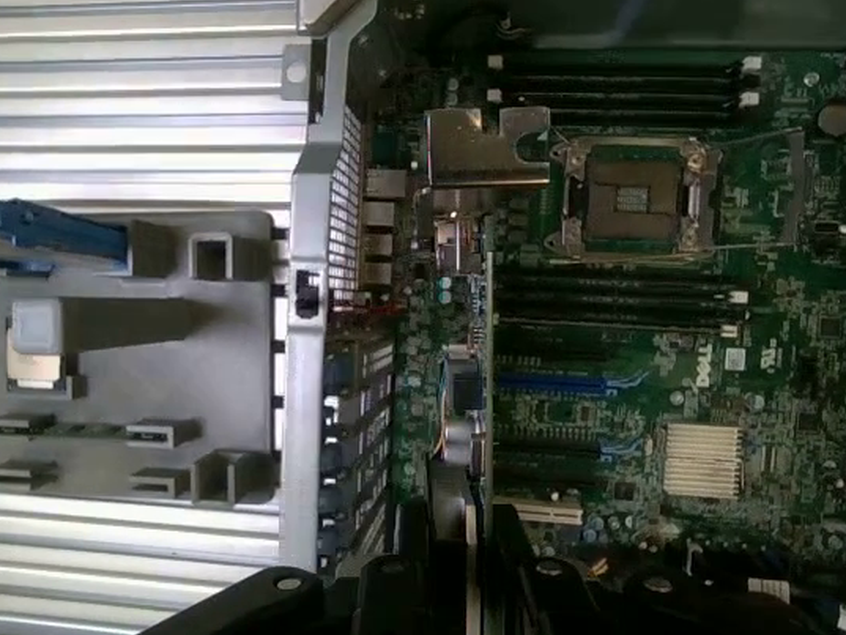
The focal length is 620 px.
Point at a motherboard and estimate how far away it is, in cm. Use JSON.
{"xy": [657, 304], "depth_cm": 37.6}
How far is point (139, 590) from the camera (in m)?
0.459
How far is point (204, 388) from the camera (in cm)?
44.1
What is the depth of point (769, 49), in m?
0.361
